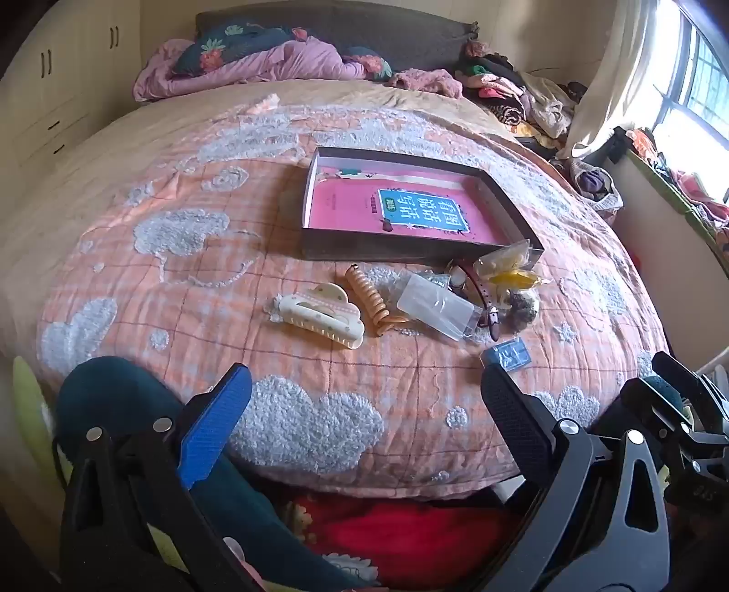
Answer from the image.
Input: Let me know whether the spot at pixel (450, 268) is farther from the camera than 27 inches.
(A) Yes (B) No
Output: B
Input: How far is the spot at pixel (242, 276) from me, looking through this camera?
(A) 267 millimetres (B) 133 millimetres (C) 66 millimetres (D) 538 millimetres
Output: A
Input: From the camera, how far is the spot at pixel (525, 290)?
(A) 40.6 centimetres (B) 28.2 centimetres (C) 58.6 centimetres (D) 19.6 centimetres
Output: B
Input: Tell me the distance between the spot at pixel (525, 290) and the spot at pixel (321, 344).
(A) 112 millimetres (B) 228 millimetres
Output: B
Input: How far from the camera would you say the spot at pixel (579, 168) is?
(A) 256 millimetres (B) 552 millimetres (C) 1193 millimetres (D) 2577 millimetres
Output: C
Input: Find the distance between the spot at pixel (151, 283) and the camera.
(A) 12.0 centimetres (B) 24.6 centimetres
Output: B
